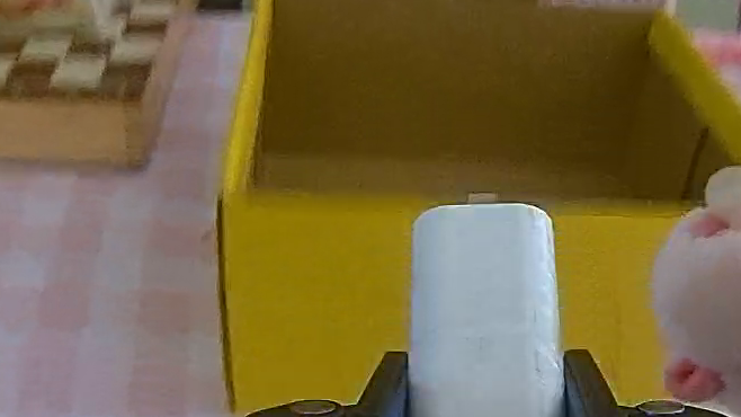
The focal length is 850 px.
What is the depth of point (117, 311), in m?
0.375
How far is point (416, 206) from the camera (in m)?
0.294
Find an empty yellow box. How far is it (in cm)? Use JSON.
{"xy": [312, 291], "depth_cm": 30.5}
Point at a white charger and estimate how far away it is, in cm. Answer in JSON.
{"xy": [485, 325], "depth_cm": 13.4}
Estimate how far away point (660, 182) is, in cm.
48.6
